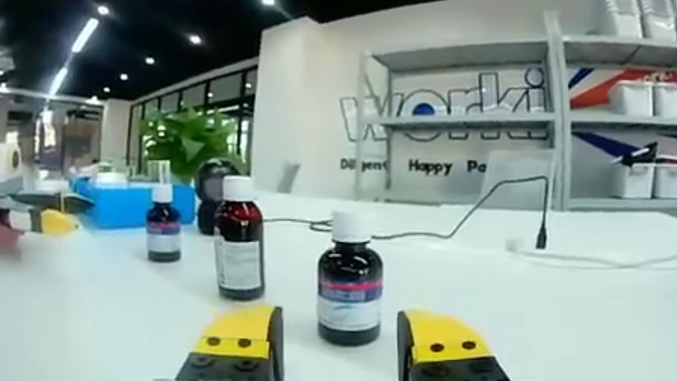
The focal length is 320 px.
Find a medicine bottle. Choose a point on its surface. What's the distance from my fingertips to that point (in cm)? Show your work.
Where the fingertips would meet: pixel (378, 289), depth ~ 12.8 cm
Medicine bottle: pixel (349, 278), depth ~ 20.0 cm
Forward = object depth - fingertip depth = 20.0 - 12.8 = 7.2 cm
Right of the fingertips ~ -1.3 cm
Down from the fingertips ~ 2.4 cm
Straight-line distance = sqrt(forward**2 + right**2 + down**2) = sqrt(7.2**2 + (-1.3)**2 + 2.4**2) = 7.7 cm
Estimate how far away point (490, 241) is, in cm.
53.6
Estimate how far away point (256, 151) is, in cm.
346.3
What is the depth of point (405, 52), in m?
2.429
